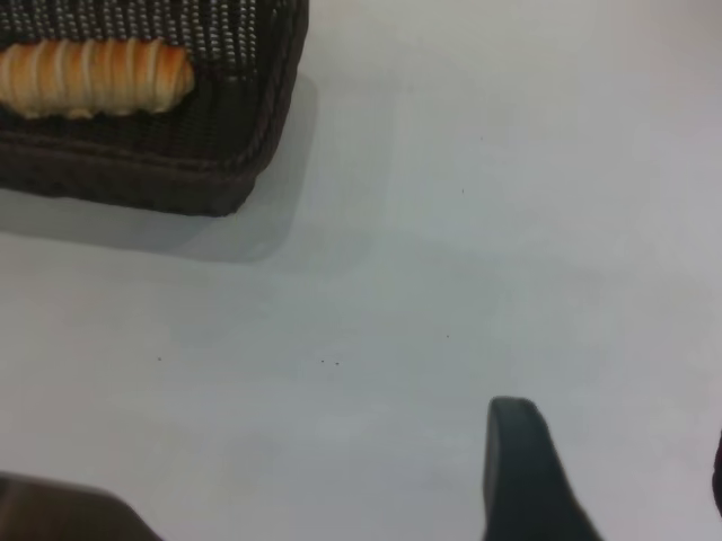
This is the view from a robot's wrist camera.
pixel (x=37, y=339) z distance from camera: 0.455 meters
camera-to-pixel (x=306, y=371) distance: 0.453 meters
pixel (x=59, y=437) vs pixel (x=58, y=20) nearer camera: pixel (x=59, y=437)
depth reading for pixel (x=589, y=327): 0.479 meters
pixel (x=187, y=426) depth: 0.430 meters
pixel (x=519, y=177) camera range: 0.544 meters
estimated 3D distance, pixel (x=306, y=371) to pixel (x=58, y=20): 0.337 meters
